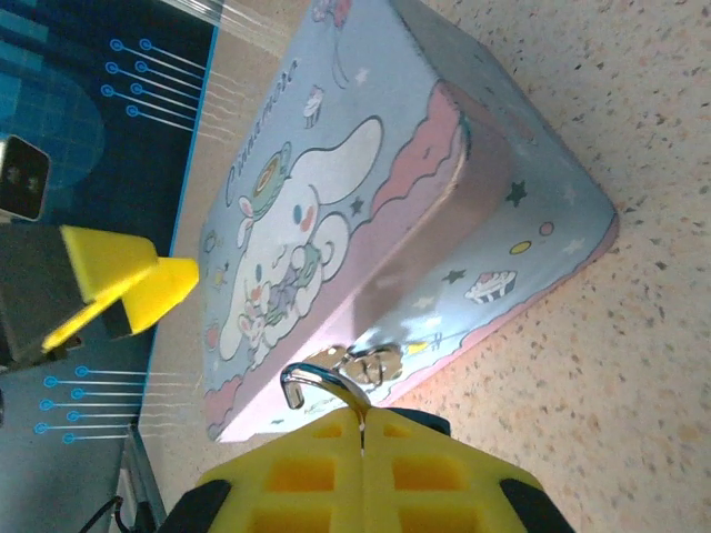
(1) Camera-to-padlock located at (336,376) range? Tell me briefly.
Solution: About 0.10 meters from the camera.
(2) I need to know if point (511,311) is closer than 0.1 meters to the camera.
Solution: no
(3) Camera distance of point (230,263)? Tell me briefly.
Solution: About 0.20 meters.
